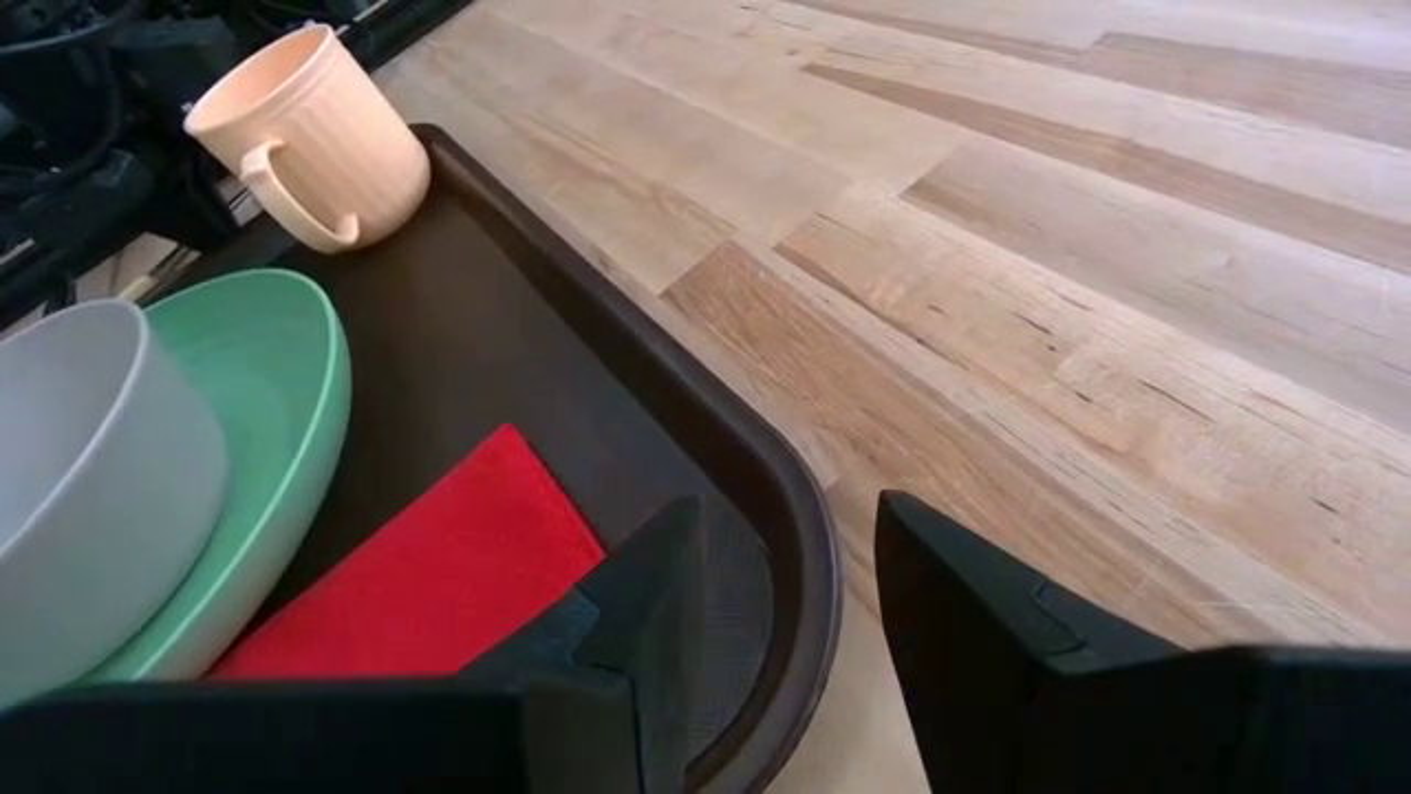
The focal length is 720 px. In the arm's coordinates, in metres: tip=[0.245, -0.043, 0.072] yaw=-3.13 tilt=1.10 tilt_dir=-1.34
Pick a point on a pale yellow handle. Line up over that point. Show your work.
Pale yellow handle: at (325, 239)
Where the gripper would land: (906, 683)
Error right in the picture ≈ -0.244 m
Error up in the picture ≈ 0.236 m
Picture right, in the arm's axes = (cos(yaw), sin(yaw)) = (cos(-3.13), sin(-3.13)) = (-1.000, -0.012)
Picture up, in the arm's axes = (-sin(yaw), cos(yaw)) = (0.012, -1.000)
Move = error right × picture right + error up × picture up = -0.244 × (-1.000, -0.012) + 0.236 × (0.012, -1.000) = (0.247, -0.233) m
New position = tip + move = (0.245, -0.043) + (0.247, -0.233) = (0.492, -0.276) m
Length of the move = √(0.247² + (-0.233)²) = 0.340 m
Lined up to begin with (within 0.02 m)? 0.340 ≥ 0.02, so no
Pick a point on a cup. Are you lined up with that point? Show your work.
Cup: at (296, 120)
Where the gripper would land: (906, 683)
Error right in the picture ≈ -0.224 m
Error up in the picture ≈ 0.260 m
Picture right, in the arm's axes = (cos(yaw), sin(yaw)) = (cos(-3.13), sin(-3.13)) = (-1.000, -0.012)
Picture up, in the arm's axes = (-sin(yaw), cos(yaw)) = (0.012, -1.000)
Move = error right × picture right + error up × picture up = -0.224 × (-1.000, -0.012) + 0.260 × (0.012, -1.000) = (0.227, -0.257) m
New position = tip + move = (0.245, -0.043) + (0.227, -0.257) = (0.472, -0.300) m
Length of the move = √(0.227² + (-0.257)²) = 0.343 m
Lined up (within 0.02 m)? 0.343 ≥ 0.02, so no
